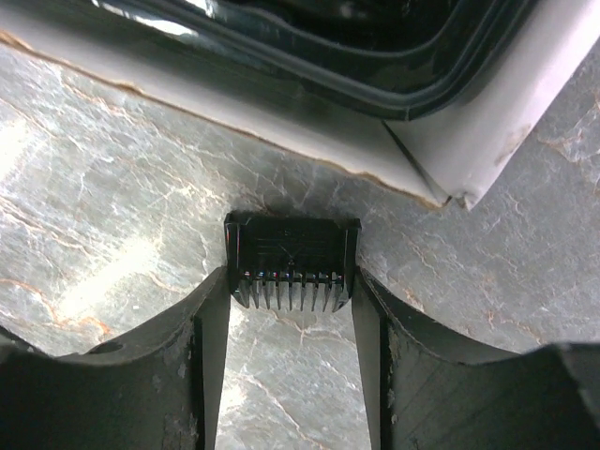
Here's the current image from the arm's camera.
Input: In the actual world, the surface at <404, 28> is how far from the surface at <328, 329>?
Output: About 135mm apart.
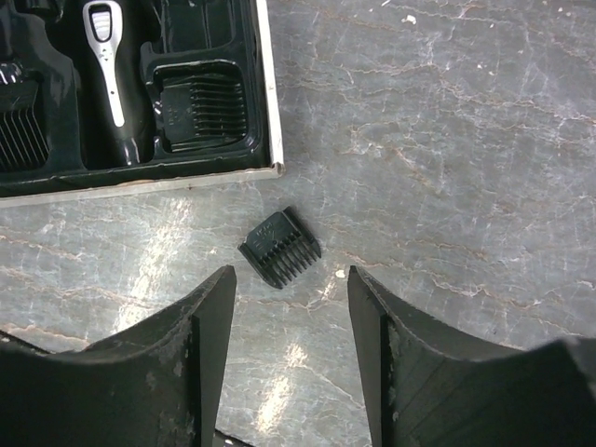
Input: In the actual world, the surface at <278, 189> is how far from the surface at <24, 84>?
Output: About 178mm apart.
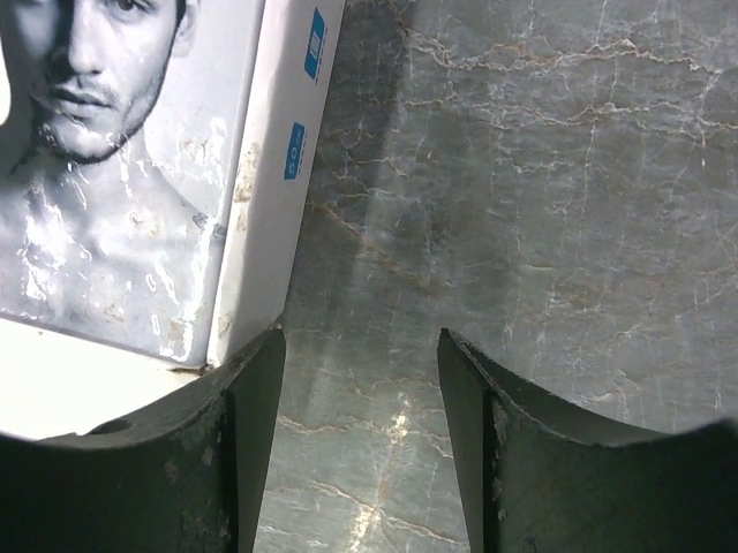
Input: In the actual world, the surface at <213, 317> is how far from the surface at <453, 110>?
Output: About 104mm apart.
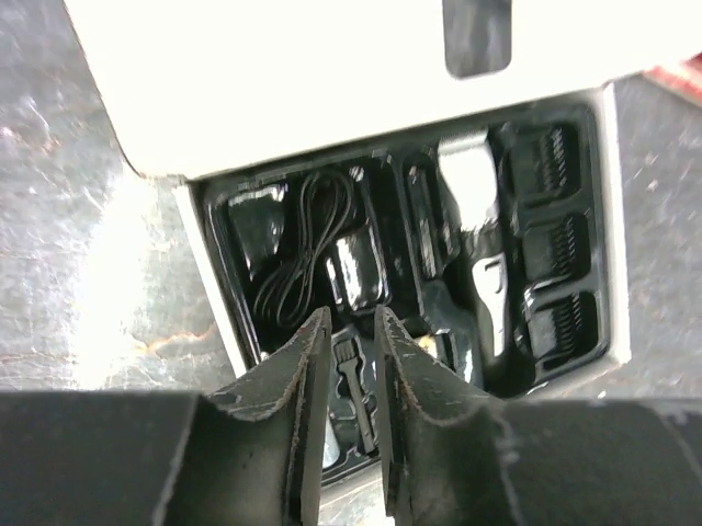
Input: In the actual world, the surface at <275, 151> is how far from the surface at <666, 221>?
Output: About 381mm apart.
